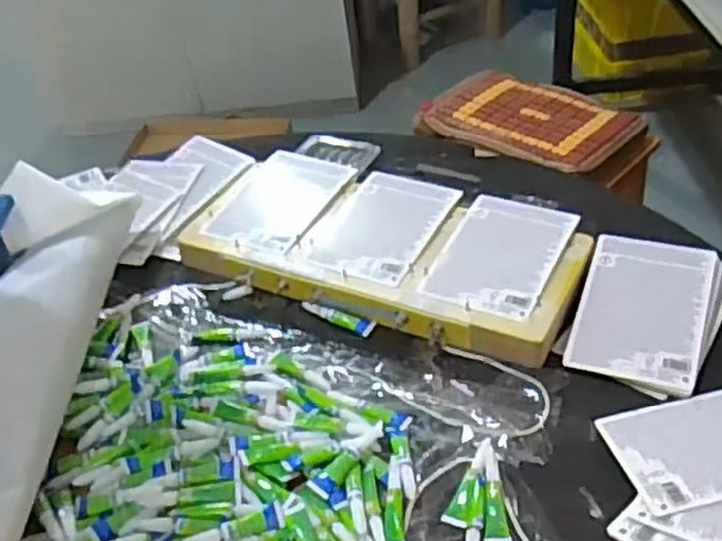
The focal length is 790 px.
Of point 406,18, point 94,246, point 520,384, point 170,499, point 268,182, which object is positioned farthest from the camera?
point 406,18

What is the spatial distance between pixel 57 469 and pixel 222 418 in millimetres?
146

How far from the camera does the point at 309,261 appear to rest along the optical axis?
82.9 cm

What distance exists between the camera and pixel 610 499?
614 millimetres

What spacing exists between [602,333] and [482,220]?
18.6 centimetres

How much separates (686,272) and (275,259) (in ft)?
1.36

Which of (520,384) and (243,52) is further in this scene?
(243,52)

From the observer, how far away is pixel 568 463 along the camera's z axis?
646 mm

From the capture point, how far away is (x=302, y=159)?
0.98 meters

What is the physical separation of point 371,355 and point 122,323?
0.883 ft

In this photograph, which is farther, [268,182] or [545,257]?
[268,182]

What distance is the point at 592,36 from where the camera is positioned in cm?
266.3

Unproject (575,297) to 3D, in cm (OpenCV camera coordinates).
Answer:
(21.0, 2.6, 76.1)

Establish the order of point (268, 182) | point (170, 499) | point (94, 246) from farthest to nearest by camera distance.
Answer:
point (268, 182) > point (94, 246) > point (170, 499)

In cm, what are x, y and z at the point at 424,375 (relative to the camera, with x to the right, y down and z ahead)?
(6.0, 9.9, 73.7)

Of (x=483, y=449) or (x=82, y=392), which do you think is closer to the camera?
(x=483, y=449)

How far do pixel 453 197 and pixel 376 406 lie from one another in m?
0.28

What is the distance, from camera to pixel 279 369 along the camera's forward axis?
753 mm

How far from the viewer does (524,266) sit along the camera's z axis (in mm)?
781

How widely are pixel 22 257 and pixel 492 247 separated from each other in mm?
461

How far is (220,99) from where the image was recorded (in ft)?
8.74

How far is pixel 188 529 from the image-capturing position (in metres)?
0.61

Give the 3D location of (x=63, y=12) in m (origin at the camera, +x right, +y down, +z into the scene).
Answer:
(-0.906, -0.785, 2.502)
